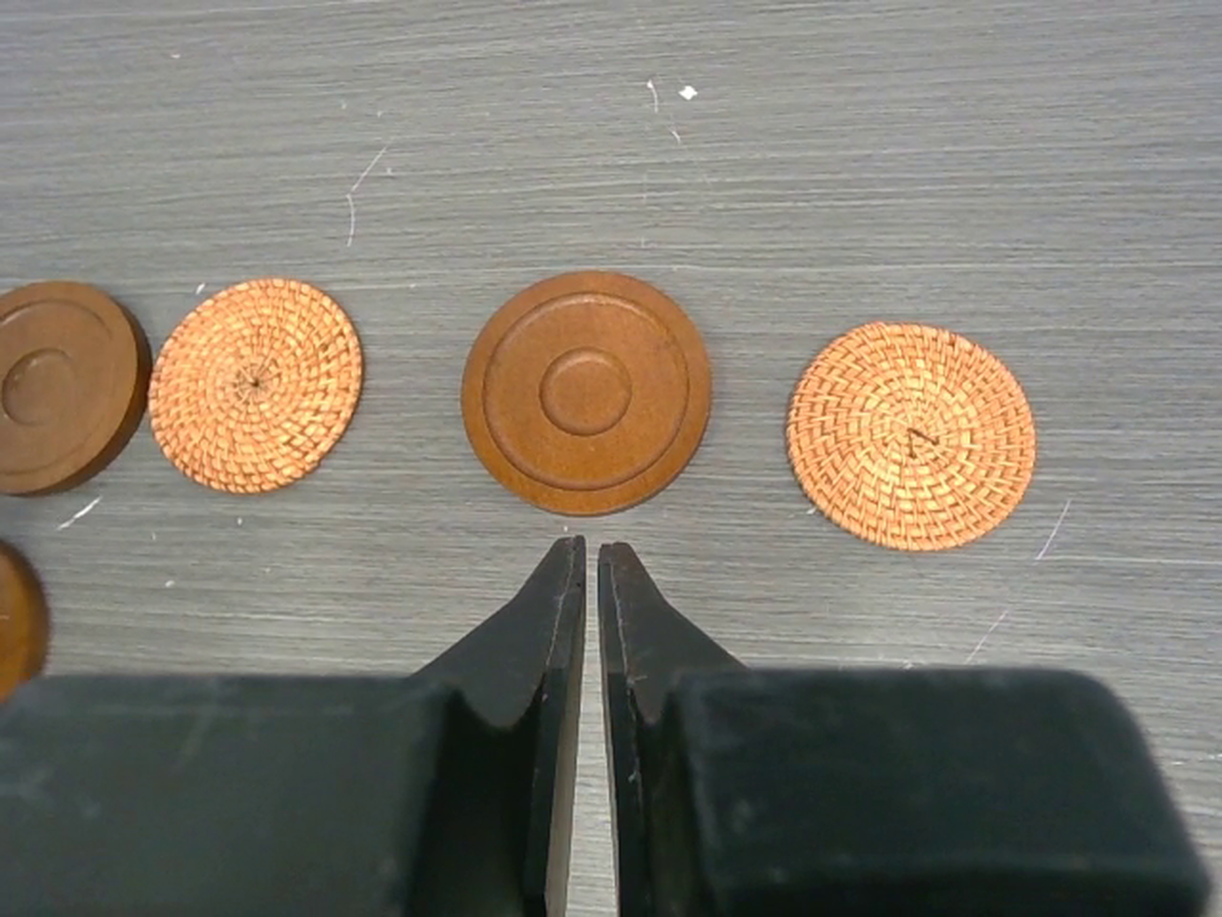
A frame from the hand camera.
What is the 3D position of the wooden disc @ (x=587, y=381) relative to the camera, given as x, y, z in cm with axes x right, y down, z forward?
(-0.6, -3.8, 33.0)
